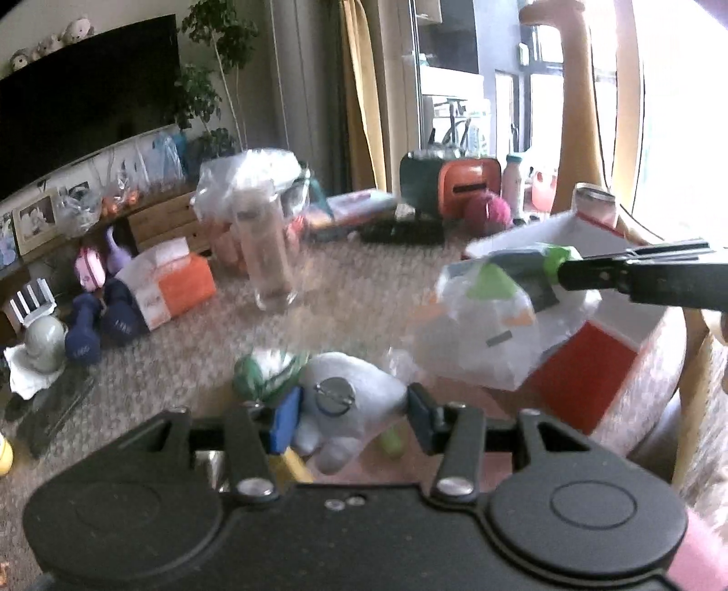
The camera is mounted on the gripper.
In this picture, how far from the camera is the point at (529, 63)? ~197.3 cm
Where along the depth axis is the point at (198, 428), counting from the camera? ~8.5 cm
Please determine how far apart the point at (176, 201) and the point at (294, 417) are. ~160.6 cm
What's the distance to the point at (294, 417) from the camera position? ~12.7 cm
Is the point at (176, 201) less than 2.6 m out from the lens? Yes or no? yes
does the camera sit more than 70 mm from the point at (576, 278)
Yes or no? yes
